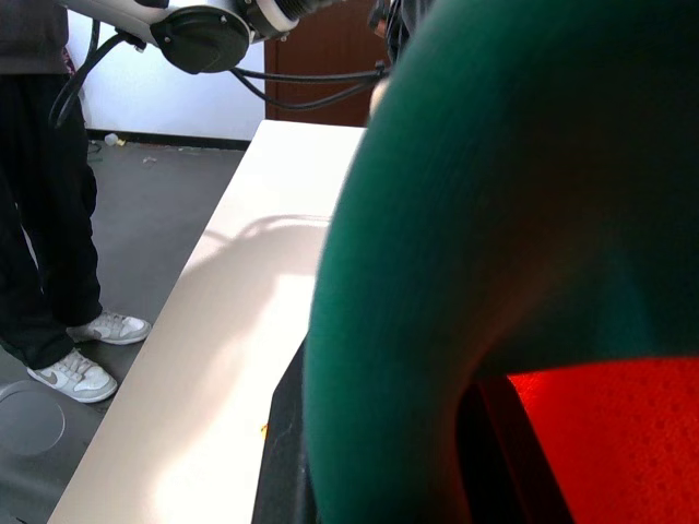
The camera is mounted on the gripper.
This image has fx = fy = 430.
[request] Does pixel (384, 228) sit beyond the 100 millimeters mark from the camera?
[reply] no
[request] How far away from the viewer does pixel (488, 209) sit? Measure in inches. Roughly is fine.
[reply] Close to 2 inches.
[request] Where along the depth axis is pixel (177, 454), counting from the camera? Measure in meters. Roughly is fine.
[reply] It's 0.23 meters away.
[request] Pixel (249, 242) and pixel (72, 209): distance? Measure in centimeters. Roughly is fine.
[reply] Around 81 centimeters, point to point.
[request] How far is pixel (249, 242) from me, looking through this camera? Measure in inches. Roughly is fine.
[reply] I'd estimate 16 inches.
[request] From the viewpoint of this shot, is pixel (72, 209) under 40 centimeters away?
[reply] no
